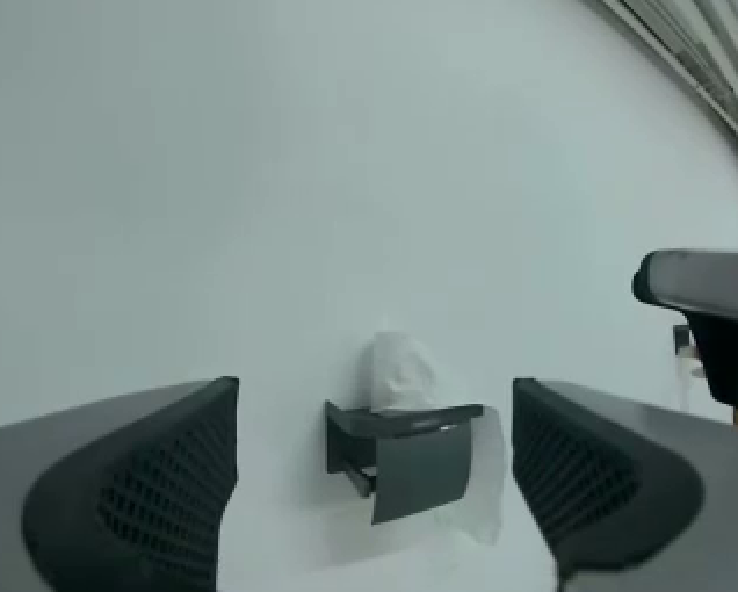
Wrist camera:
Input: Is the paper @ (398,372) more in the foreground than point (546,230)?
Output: Yes
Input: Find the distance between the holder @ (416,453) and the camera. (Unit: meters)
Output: 0.386
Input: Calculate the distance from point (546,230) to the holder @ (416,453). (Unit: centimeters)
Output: 51.0
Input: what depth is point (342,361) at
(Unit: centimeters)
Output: 45.4
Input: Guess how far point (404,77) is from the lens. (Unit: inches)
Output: 21.0
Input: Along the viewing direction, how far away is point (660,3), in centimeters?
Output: 99.2
